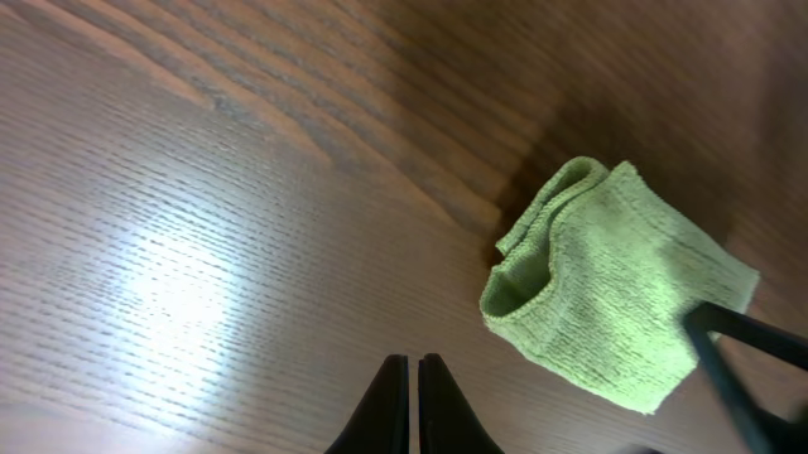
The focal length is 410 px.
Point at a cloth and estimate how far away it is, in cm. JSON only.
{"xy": [606, 303], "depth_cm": 21.9}
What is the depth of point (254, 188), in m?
0.203
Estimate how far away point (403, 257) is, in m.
0.231
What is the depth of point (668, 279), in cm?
21.7
